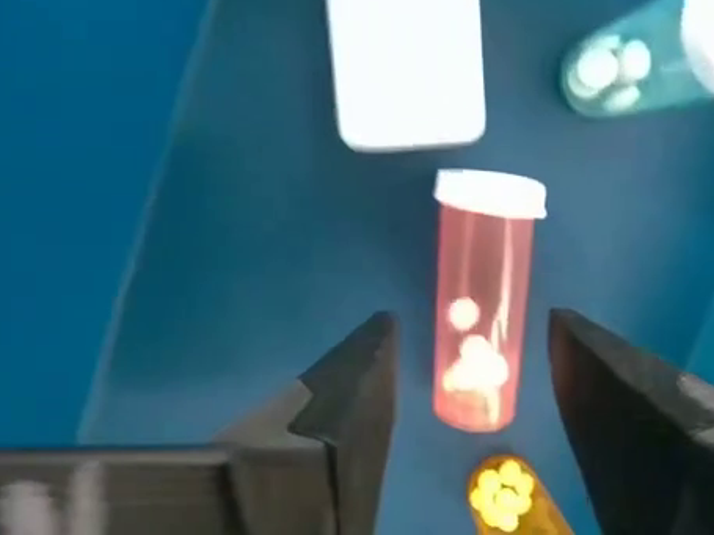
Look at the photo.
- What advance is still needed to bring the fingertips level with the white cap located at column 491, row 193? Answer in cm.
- I'd say 1.3 centimeters.
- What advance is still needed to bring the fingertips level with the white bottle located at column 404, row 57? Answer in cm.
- I'd say 2.6 centimeters.
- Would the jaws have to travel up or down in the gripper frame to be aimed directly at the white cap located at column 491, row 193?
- In the end effector's frame, the vertical direction toward the white cap located at column 491, row 193 is up.
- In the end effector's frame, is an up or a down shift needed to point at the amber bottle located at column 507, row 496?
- It's down.
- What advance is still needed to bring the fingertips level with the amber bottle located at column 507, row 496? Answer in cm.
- I'd say 2.2 centimeters.
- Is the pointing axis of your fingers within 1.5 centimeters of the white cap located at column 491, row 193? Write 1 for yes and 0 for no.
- 0
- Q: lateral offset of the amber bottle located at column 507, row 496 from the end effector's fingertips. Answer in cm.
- Best guess: 1.1 centimeters to the right.
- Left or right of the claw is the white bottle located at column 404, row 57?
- For the white bottle located at column 404, row 57, it's left.
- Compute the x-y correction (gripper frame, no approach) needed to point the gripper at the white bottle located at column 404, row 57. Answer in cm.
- You'd move 1.8 centimeters to the left and 5.5 centimeters up.
